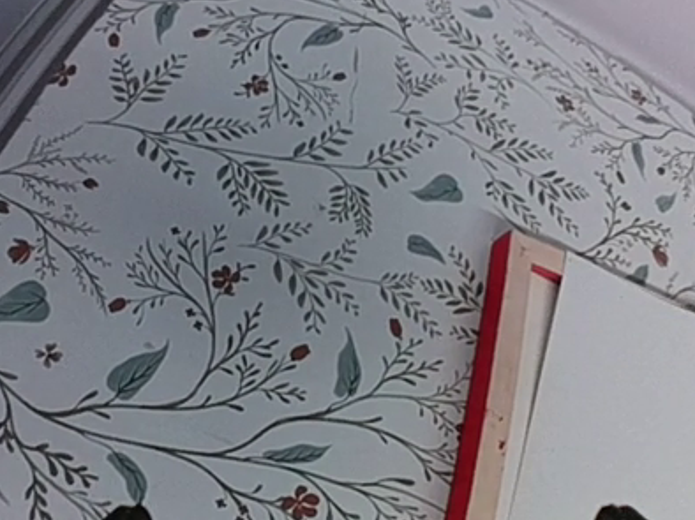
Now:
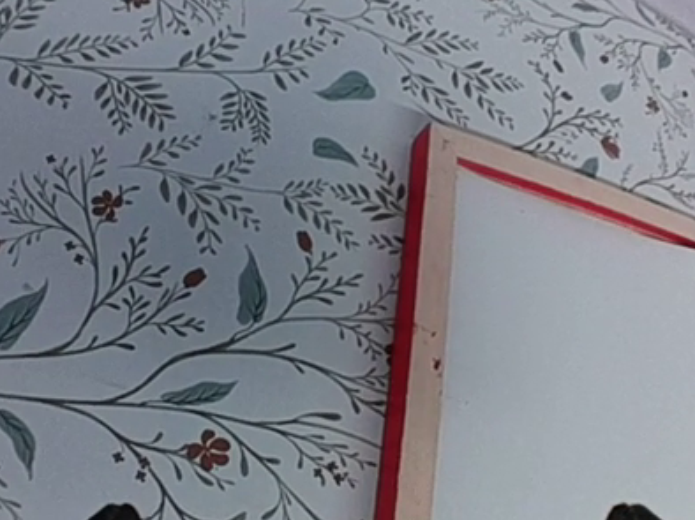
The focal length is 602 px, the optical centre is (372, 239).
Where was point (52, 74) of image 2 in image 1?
[177, 150]
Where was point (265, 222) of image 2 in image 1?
[363, 308]
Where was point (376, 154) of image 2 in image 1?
[461, 253]
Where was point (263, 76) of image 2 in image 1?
[367, 173]
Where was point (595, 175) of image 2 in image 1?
[644, 282]
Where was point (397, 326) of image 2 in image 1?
[468, 409]
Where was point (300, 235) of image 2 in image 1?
[392, 322]
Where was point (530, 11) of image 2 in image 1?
[599, 122]
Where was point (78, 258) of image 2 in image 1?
[197, 324]
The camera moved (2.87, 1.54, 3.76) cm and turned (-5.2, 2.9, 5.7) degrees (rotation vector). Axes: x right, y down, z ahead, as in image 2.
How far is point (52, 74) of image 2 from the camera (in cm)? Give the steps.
Same point in image 1: (177, 150)
Lens distortion: too large to triangulate
Estimated depth ≈ 23.9 cm
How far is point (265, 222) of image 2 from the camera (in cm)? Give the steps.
Same point in image 1: (363, 308)
Lens distortion: small
Without the rotation = (363, 308) rotated by (5.2, -2.9, -5.7) degrees = (337, 255)
Parallax in x = 337 - 265 = 72 px
Pixels from centre = 337 - 372 = -35 px
Depth = (focal length × move right - pixels from centre × move ahead) / parallax = (602 × 2.87 - (-35) × 3.76) / 72 = (1727.74 - (-131.6)) / 72 = 1859.34 / 72 = 25.8 cm
